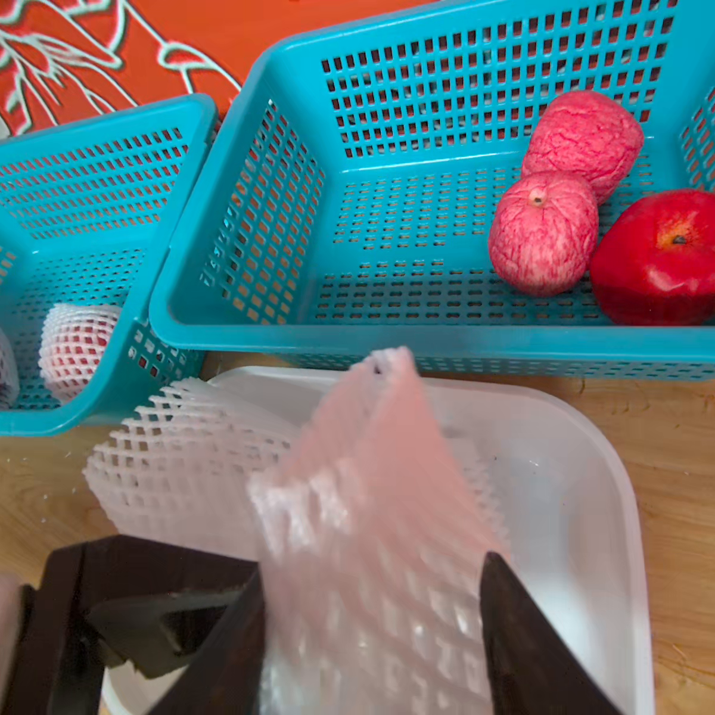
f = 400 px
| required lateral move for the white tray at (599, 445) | Right. |
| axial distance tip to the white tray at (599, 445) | 8 centimetres. |
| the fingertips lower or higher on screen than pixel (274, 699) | Higher. |
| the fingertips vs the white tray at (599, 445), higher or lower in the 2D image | Lower. |
